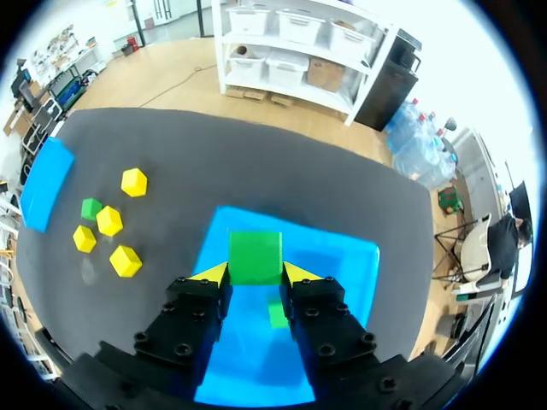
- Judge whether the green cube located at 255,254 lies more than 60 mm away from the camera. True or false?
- True.
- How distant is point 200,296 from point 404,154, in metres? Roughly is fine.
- Approx. 1.57 m.
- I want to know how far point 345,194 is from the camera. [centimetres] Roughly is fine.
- Approx. 25 cm.
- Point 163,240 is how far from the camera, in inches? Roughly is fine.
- Approx. 8 in.
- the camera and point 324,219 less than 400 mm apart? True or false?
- True.
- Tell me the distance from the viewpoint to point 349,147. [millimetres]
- Approx. 1208 mm.
